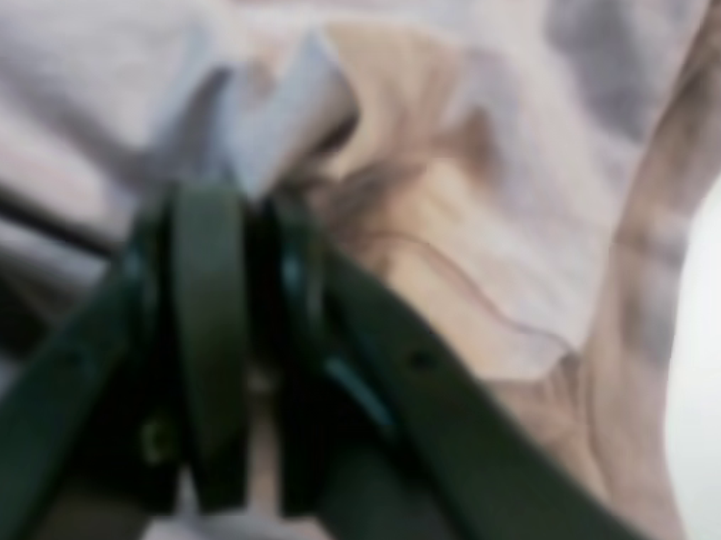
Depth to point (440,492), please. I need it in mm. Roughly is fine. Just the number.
66
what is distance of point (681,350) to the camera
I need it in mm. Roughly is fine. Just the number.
200
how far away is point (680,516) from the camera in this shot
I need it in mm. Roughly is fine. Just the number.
191
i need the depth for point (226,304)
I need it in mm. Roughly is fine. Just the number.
92
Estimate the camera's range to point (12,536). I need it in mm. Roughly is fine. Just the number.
56
